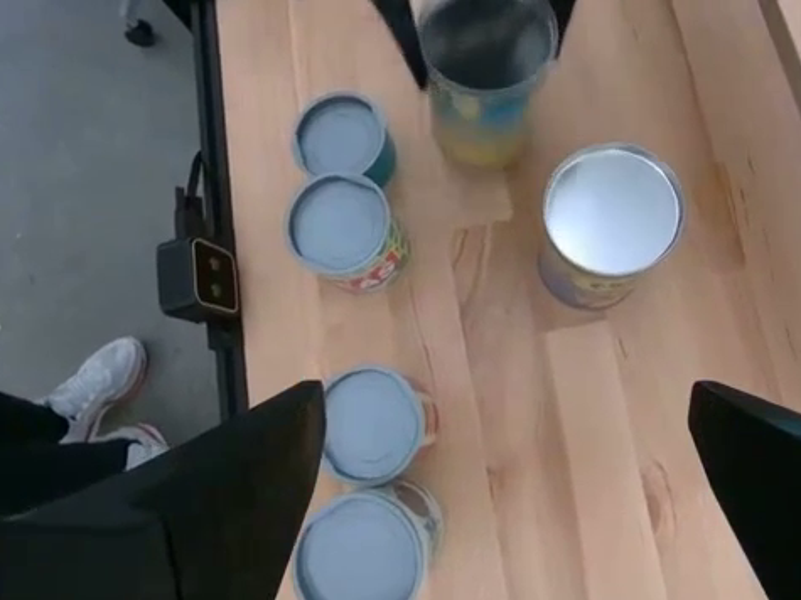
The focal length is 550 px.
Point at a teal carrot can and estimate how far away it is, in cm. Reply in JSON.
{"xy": [489, 39], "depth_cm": 26.3}
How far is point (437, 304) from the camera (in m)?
0.363
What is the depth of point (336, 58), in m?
0.405
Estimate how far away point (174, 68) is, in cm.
137.4
